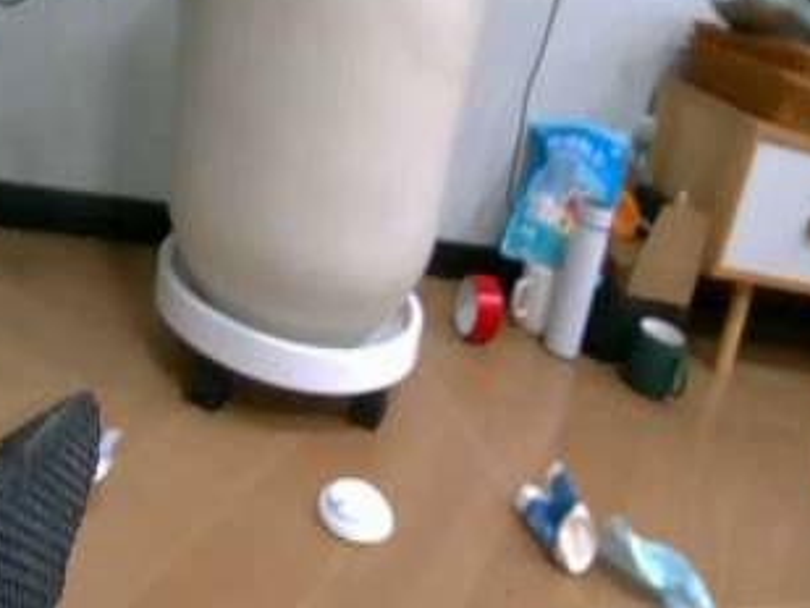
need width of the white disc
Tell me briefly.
That'd be about 9.6 cm.

